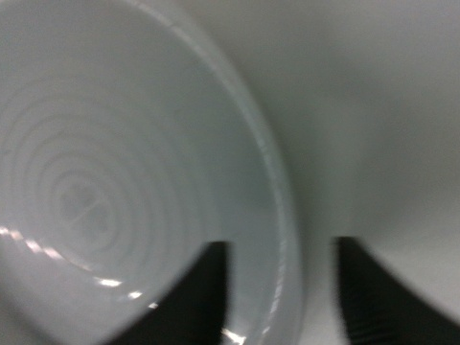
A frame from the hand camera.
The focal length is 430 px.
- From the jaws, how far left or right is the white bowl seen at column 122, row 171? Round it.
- 6 centimetres to the left.
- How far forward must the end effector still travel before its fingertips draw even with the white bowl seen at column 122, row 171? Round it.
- 4 centimetres.
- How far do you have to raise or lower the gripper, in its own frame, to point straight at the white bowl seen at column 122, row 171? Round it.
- 2 centimetres up.
